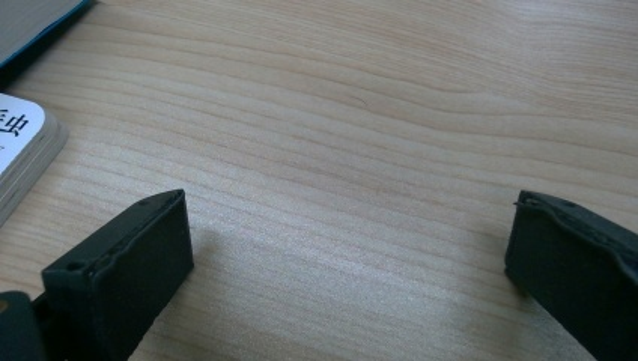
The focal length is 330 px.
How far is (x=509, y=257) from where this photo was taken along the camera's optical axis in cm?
8.6

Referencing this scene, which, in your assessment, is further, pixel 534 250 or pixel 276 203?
pixel 276 203

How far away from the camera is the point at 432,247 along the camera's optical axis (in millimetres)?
98

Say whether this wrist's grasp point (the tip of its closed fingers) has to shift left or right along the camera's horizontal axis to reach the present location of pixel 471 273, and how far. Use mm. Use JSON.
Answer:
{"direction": "right", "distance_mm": 36}

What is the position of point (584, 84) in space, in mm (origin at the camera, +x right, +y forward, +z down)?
(104, 126, -37)

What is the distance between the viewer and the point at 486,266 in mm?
95

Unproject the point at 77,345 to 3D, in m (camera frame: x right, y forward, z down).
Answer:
(-0.041, 0.055, 0.028)

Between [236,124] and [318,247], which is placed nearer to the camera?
[318,247]

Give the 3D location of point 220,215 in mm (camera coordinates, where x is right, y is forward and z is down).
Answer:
(-31, 103, 11)

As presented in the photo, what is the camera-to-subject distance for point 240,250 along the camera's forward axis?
3.86 inches

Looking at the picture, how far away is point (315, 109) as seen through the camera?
121 millimetres

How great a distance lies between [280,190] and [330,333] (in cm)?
4.5

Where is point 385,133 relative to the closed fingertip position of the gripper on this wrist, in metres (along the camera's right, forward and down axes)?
(0.015, 0.004, -0.025)

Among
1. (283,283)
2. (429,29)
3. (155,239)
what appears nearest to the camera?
(155,239)

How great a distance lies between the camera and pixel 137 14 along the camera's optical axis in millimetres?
146

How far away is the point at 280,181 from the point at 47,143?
0.080 m

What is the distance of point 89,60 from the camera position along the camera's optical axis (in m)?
0.133

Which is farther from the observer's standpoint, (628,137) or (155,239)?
(628,137)

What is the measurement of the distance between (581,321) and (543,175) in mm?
57

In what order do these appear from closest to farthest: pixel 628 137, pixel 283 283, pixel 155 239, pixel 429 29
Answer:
pixel 155 239
pixel 283 283
pixel 628 137
pixel 429 29

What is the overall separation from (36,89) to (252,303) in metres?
0.120

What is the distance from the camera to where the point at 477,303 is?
0.091 meters

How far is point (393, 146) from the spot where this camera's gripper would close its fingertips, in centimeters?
2.7

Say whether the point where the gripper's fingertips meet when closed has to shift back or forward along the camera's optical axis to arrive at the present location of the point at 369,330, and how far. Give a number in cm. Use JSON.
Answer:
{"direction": "back", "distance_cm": 2.4}

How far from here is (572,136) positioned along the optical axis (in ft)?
0.378

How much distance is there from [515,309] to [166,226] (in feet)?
0.309

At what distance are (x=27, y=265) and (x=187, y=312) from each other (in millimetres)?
52
